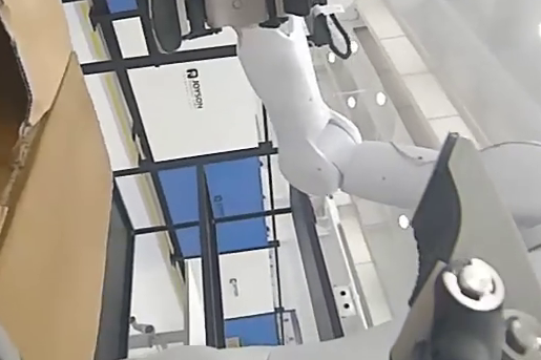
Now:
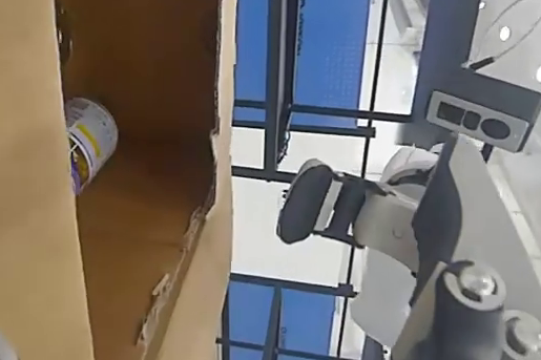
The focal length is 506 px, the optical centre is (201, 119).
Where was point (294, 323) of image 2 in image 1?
[224, 192]
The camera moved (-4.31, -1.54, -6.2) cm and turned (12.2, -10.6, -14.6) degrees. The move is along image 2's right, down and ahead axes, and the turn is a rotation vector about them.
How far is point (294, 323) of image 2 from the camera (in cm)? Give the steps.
Same point in image 1: (224, 192)
Lens distortion: small
Corrected for the turn = (224, 192) rotated by (-12.2, 10.6, 14.6) degrees = (288, 326)
Shift in x = 288 - 294 = -6 px, too small to triangulate
Depth by eye ~ 325.1 cm
